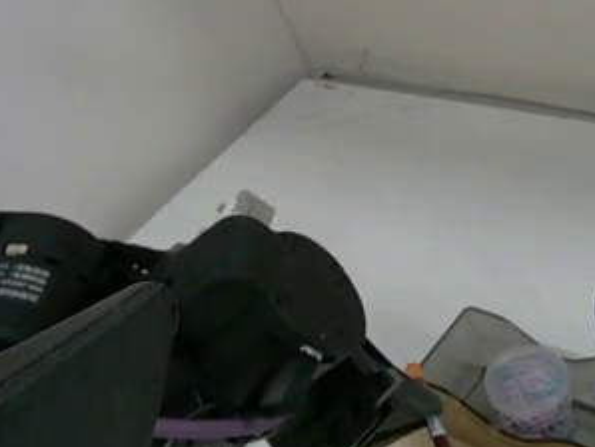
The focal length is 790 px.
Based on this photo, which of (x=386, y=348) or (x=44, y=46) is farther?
(x=44, y=46)

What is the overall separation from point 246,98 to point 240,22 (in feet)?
0.336

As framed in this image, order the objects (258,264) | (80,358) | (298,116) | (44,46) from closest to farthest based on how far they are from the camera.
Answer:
(80,358)
(258,264)
(44,46)
(298,116)

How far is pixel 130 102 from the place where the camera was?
0.979 m

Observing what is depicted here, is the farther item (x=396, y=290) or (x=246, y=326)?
(x=396, y=290)

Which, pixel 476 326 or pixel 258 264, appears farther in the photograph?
pixel 476 326

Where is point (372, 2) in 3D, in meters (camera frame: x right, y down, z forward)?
(0.093, -0.272, 0.961)

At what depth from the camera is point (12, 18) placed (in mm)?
867

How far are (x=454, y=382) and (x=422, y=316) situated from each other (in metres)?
0.127

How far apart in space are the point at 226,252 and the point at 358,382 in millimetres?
129

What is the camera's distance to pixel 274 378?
0.310m

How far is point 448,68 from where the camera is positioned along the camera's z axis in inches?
37.30

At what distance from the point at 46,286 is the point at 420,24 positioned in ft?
2.359

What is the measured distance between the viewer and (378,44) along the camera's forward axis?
3.315 ft

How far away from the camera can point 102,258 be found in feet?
1.100

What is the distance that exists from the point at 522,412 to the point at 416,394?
0.453ft

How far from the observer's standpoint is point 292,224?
0.870 meters

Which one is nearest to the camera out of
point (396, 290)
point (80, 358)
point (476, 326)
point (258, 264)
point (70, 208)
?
point (80, 358)

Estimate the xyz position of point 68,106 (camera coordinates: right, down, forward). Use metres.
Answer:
(-0.254, -0.132, 0.928)

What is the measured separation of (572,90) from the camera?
2.736 feet

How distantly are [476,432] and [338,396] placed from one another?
0.667 feet

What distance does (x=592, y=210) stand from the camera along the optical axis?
714mm

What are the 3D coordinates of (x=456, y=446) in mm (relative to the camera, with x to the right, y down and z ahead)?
(120, 168, 589)
